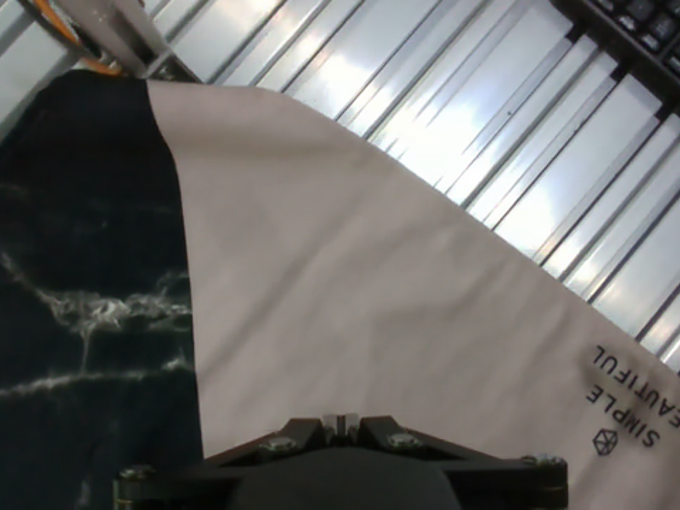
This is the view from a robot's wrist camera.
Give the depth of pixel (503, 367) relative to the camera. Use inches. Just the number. 16.3
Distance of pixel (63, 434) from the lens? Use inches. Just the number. 16.1
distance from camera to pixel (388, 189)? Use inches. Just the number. 16.4
